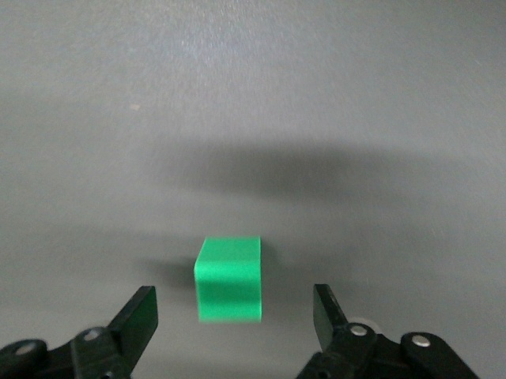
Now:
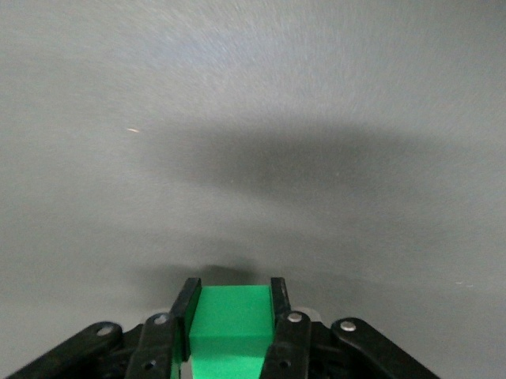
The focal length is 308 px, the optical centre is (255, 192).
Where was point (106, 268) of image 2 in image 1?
[115, 235]
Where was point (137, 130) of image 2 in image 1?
[140, 106]
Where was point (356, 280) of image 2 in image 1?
[339, 233]
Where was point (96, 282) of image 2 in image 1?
[106, 248]
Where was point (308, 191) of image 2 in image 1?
[291, 152]
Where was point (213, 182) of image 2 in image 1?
[208, 149]
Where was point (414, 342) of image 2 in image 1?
[396, 289]
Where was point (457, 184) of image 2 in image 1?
[419, 139]
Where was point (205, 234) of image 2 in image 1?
[203, 197]
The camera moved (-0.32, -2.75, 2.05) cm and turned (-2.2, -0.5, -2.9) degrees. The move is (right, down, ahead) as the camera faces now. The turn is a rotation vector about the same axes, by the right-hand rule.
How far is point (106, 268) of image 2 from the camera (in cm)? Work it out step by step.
In image 1: (115, 235)
Lens distortion: small
Without the rotation = (115, 235) rotated by (2.2, 0.5, 2.9) degrees = (117, 216)
Parallax in y = 216 − 268 = -52 px
Pixels from centre = 216 − 192 = 24 px
Depth = (focal length × move down − pixels from centre × move ahead) ÷ parallax = (308 × (-2.75) − 24 × 2.05) ÷ (-52) = (-847 − 49.2) ÷ (-52) = -896.2 ÷ (-52) = 17.2 cm
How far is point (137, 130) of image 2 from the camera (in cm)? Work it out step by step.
In image 1: (140, 106)
Lens distortion: small
Without the rotation = (140, 106) rotated by (2.2, 0.5, 2.9) degrees = (147, 88)
Parallax in y = 88 − 130 = -42 px
Pixels from centre = 88 − 192 = -104 px
Depth = (focal length × move down − pixels from centre × move ahead) ÷ parallax = (308 × (-2.75) − (-104) × 2.05) ÷ (-42) = (-847 − (-213.2)) ÷ (-42) = -633.8 ÷ (-42) = 15.1 cm
